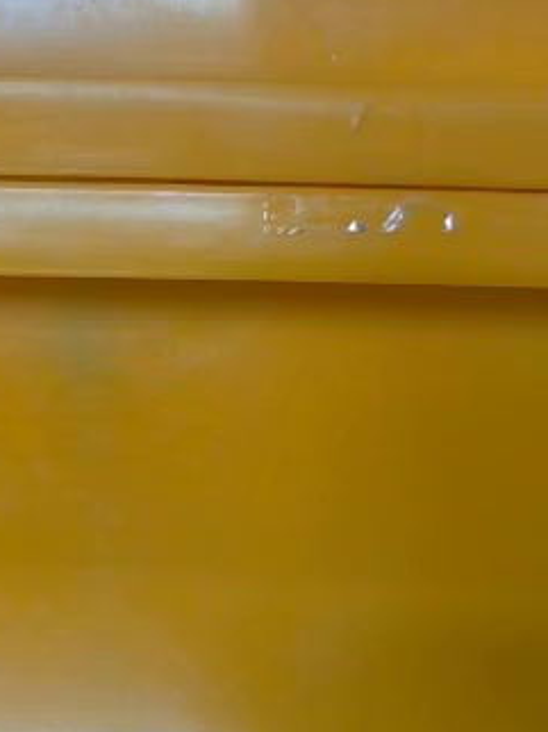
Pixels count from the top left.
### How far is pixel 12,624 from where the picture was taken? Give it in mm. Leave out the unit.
234

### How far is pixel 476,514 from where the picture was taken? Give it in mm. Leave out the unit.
224

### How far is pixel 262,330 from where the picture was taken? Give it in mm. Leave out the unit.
217

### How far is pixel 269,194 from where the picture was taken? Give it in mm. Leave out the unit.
149

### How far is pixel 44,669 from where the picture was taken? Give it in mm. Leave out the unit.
236

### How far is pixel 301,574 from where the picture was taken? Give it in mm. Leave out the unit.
228

